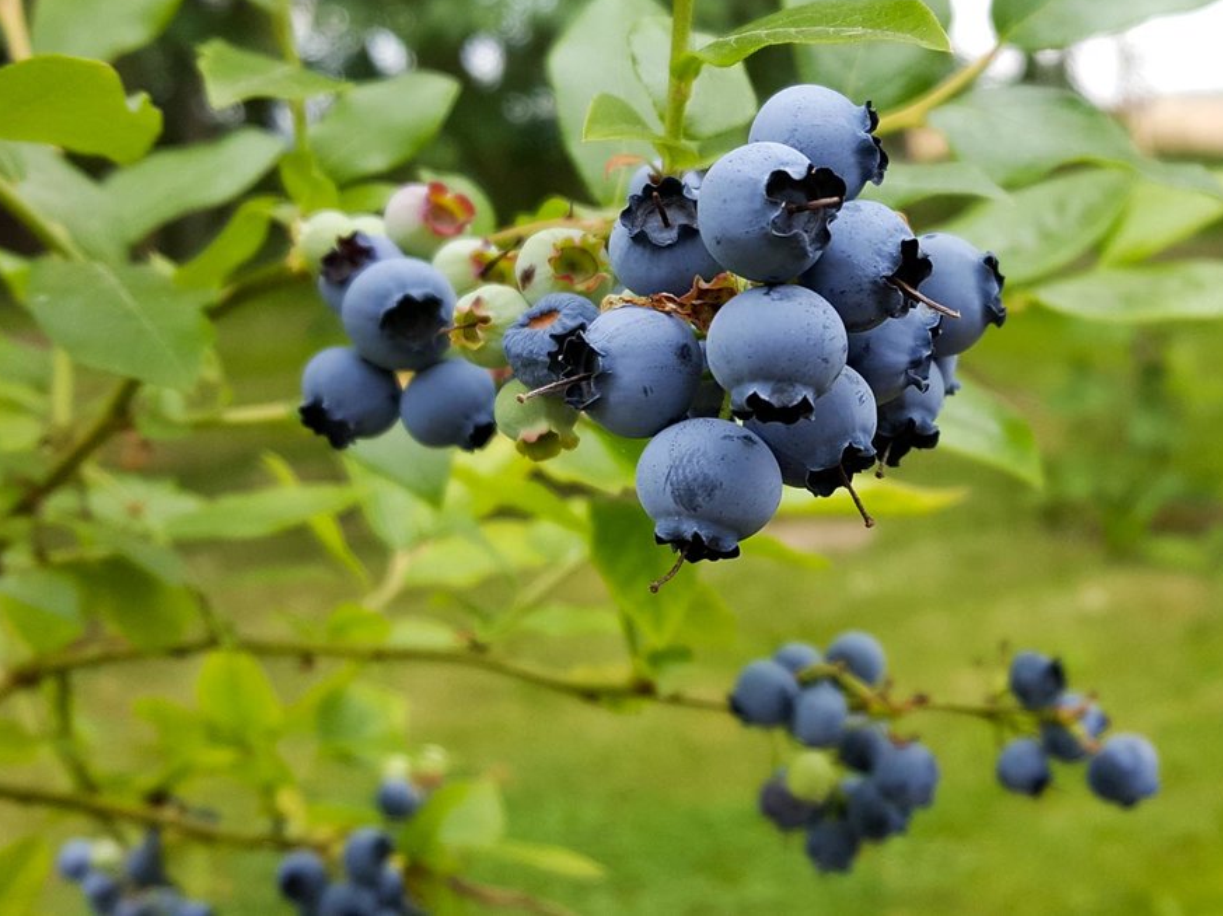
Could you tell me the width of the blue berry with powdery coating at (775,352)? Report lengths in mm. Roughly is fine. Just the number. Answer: 13
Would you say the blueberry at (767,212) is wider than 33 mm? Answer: nope
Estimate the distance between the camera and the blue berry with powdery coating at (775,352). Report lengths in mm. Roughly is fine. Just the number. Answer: 192
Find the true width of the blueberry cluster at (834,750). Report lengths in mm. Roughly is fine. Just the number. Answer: 41
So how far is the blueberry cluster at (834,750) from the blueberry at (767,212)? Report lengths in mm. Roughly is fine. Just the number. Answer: 216
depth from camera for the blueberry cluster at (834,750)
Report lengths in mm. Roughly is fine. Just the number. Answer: 387
